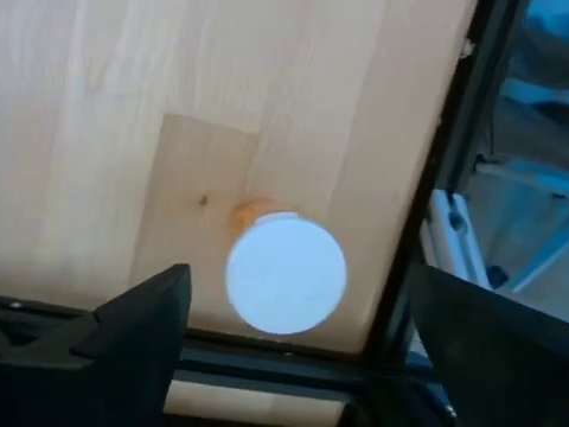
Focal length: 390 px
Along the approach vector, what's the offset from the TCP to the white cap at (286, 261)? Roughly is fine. 3 centimetres more.
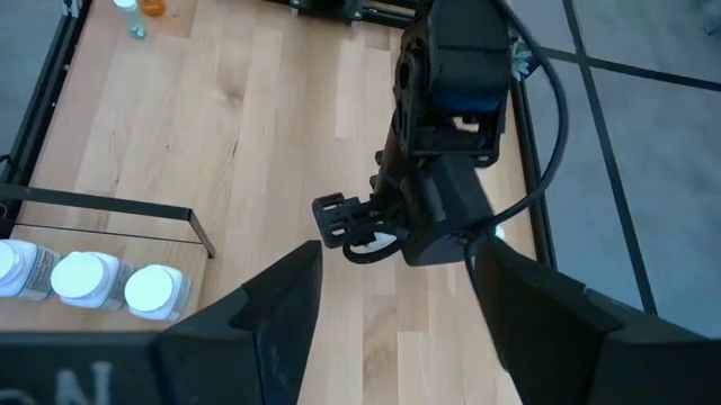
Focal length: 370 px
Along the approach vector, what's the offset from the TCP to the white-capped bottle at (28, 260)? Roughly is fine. 19 centimetres more.
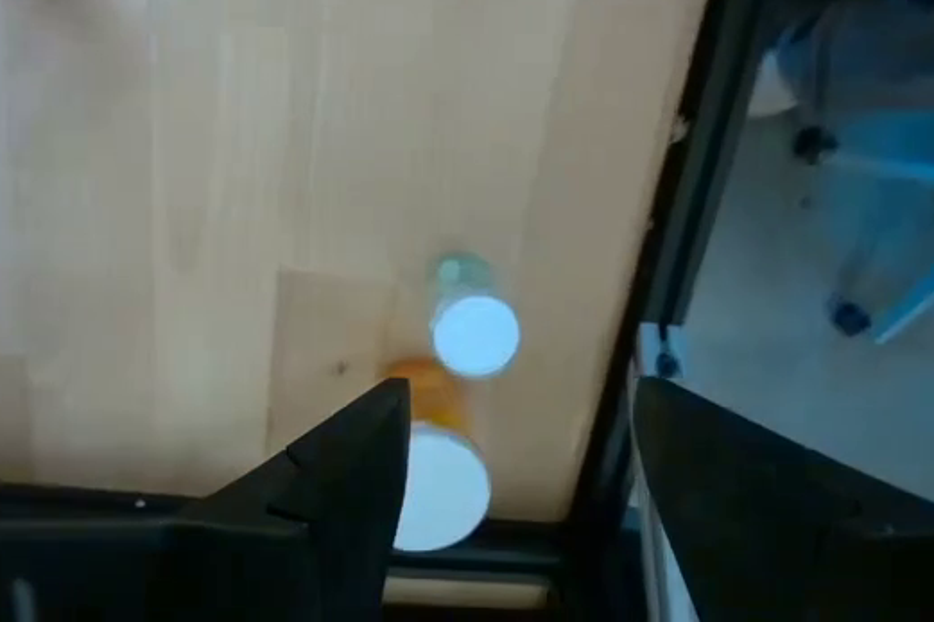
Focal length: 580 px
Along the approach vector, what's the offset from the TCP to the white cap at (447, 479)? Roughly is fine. 6 centimetres more.
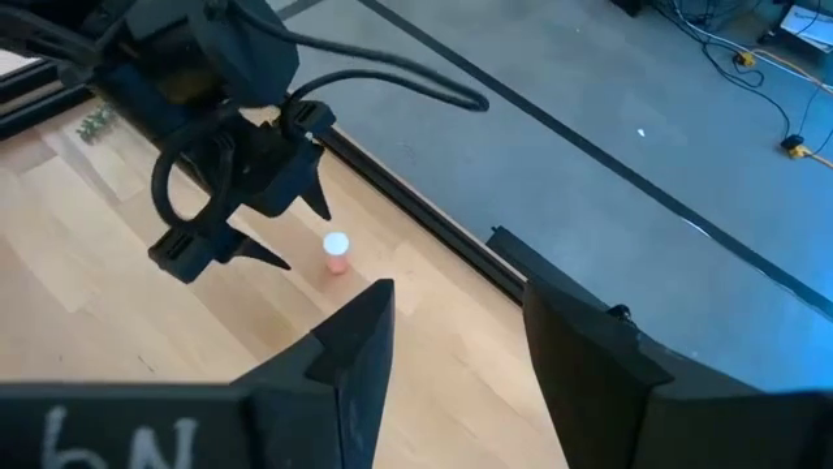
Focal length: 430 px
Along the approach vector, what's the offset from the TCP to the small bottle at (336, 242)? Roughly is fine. 31 centimetres more.
